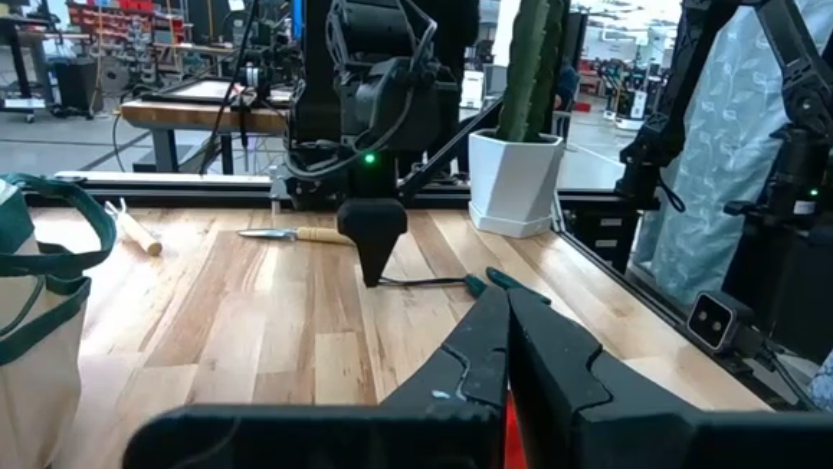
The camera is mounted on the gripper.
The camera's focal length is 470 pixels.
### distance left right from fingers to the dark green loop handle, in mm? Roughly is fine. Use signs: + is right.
-219

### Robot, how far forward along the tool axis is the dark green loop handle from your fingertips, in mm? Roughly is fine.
105

